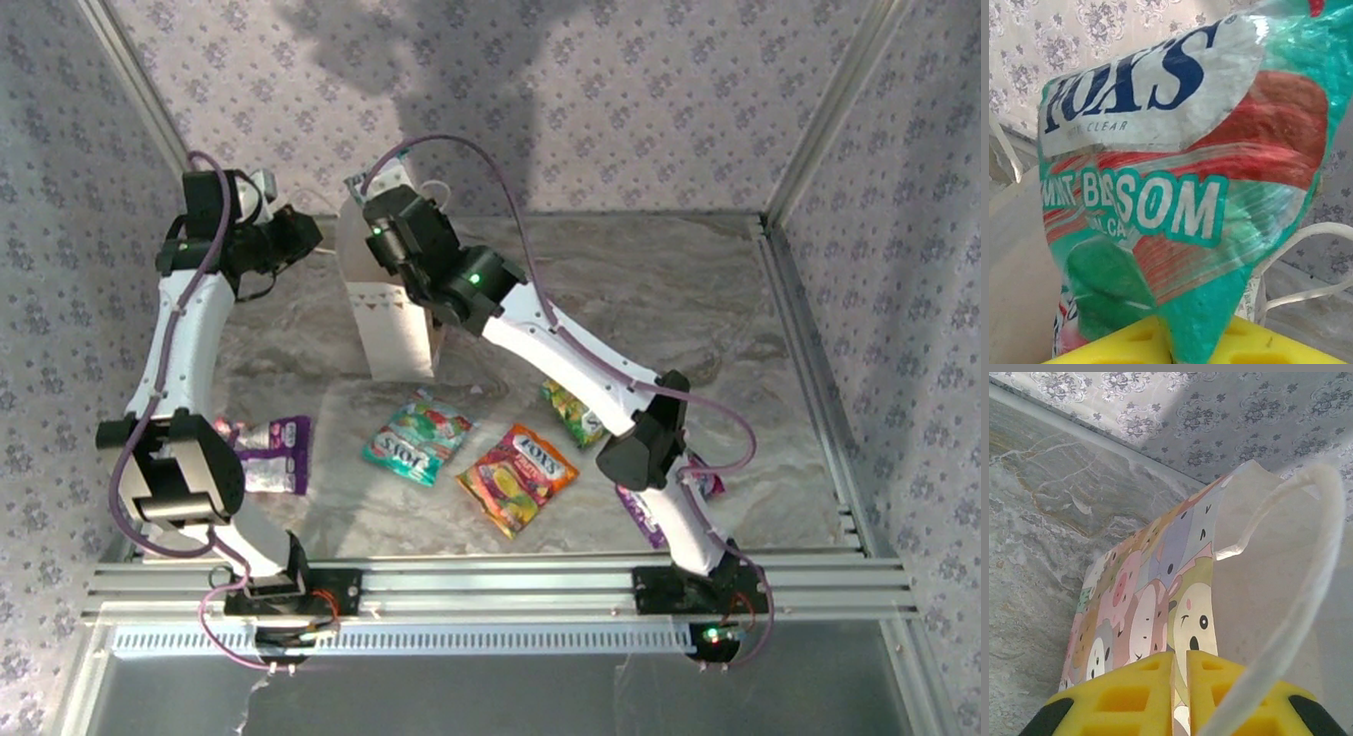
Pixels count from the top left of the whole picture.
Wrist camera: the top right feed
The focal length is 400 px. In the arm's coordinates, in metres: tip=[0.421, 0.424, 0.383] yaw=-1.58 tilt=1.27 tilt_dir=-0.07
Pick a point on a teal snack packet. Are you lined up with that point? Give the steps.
Teal snack packet: pixel (1192, 172)
Spot straight below the gripper: (1187, 332)
Offset right in the picture ~ -0.008 m
Offset up in the picture ~ 0.011 m
Picture right, in the arm's axes = (cos(yaw), sin(yaw)) = (cos(-1.58), sin(-1.58)) = (-0.009, -1.000)
Picture up, in the arm's axes = (-sin(yaw), cos(yaw)) = (1.000, -0.009)
Move = offset right * picture right + offset up * picture up = -0.008 * (-0.009, -1.000) + 0.011 * (1.000, -0.009) = (0.011, 0.008) m
New position = tip + move = (0.421, 0.424) + (0.011, 0.008) = (0.432, 0.432) m
Length of the move = sqrt(0.011**2 + 0.008**2) = 0.014 m
Lined up (within 0.02 m)? 0.014 < 0.02, so yes
